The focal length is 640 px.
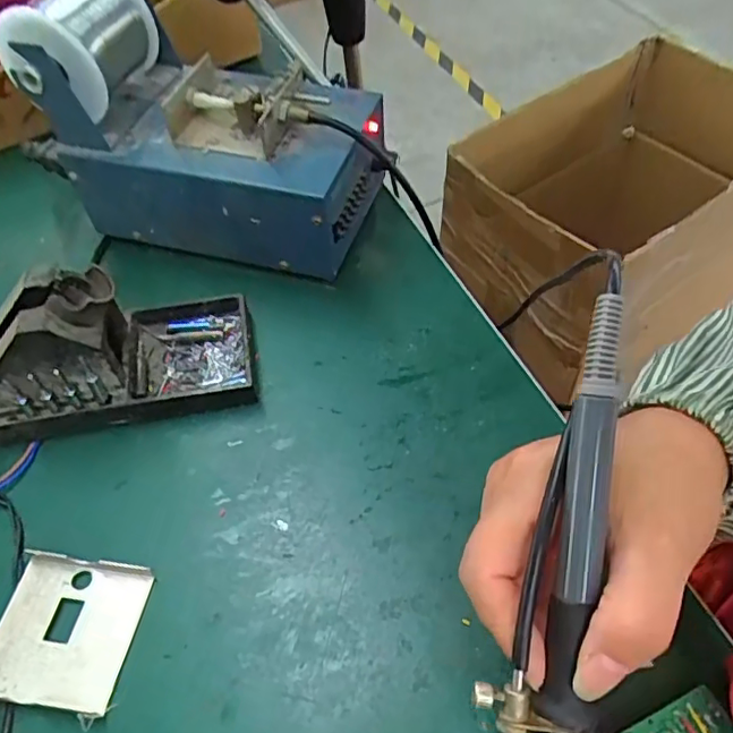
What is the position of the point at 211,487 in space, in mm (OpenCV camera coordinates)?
(-85, 67, 348)

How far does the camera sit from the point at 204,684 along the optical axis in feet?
0.91

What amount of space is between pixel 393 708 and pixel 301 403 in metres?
0.17

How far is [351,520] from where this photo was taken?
32.6 cm

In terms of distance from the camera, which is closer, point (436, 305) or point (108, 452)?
point (108, 452)

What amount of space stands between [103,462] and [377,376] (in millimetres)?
165

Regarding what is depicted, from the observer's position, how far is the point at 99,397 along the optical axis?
1.191 feet

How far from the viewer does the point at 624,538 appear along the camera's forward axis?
0.20m

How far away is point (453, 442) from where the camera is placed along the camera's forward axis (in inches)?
13.99

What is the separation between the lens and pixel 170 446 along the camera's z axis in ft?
1.20

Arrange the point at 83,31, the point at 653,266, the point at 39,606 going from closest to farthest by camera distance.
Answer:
1. the point at 39,606
2. the point at 83,31
3. the point at 653,266

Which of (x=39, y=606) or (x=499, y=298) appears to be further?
(x=499, y=298)

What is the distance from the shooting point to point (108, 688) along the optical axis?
277 millimetres

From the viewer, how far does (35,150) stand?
46.6 centimetres

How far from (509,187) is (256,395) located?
0.89 metres

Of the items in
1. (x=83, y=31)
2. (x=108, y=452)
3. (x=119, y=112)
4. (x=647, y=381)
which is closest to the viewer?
(x=647, y=381)

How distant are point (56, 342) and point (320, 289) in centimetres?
17.2

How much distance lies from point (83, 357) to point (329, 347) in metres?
0.14

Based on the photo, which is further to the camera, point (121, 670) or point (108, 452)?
point (108, 452)

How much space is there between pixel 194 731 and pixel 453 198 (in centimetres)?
78.8

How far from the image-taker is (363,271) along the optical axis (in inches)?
17.91

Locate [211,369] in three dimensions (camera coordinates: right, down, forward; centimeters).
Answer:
(-9.3, 0.3, 38.9)

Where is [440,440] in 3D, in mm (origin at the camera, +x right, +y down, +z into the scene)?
(42, 42, 356)
